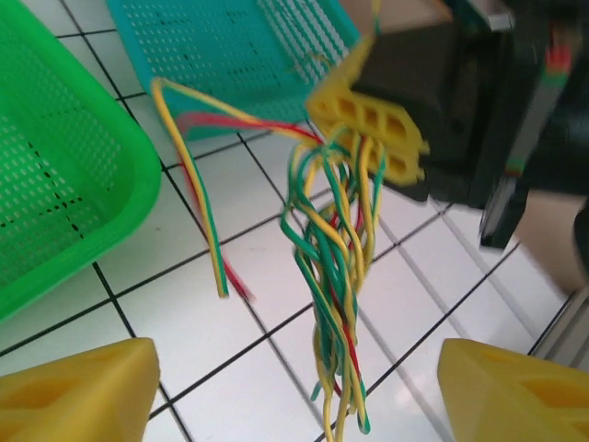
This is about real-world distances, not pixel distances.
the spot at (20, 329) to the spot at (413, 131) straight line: 0.317m.
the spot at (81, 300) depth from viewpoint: 0.303m.
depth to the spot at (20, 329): 0.280m.
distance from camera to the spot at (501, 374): 0.071m.
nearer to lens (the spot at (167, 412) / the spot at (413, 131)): The spot at (413, 131).
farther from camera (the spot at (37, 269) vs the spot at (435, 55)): The spot at (37, 269).
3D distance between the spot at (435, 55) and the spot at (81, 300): 0.312m.
